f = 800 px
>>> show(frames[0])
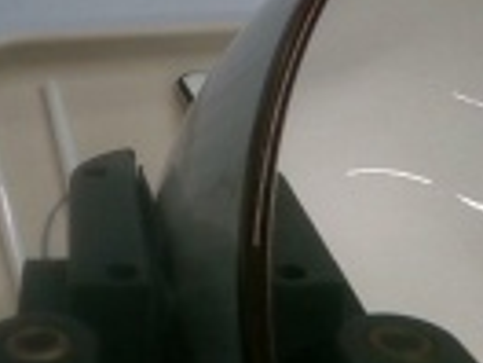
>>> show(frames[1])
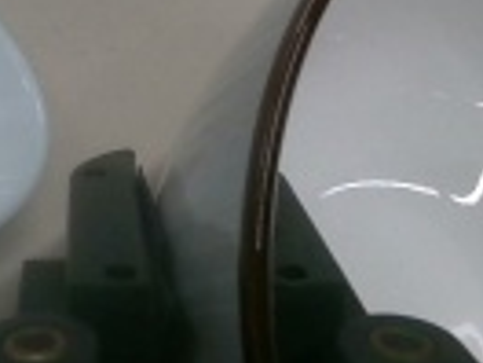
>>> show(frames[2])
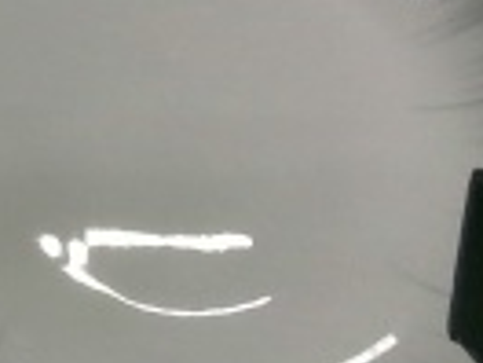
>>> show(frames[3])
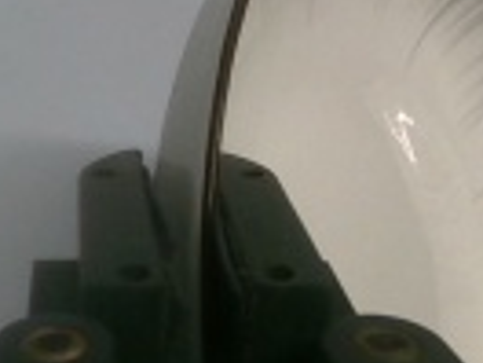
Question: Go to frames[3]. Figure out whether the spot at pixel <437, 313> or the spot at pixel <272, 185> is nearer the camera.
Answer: Closer: the spot at pixel <272, 185>

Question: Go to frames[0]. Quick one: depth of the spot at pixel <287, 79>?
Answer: About 8.2 cm from the camera.

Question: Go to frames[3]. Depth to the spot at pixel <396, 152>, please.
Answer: Roughly 21.0 cm from the viewpoint.

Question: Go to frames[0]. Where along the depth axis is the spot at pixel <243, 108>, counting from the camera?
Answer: The camera is 8.3 cm from the spot at pixel <243, 108>.

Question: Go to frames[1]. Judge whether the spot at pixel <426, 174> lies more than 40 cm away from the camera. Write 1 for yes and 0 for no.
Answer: 0

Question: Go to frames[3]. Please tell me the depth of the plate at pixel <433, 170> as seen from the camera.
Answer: Roughly 21.5 cm.

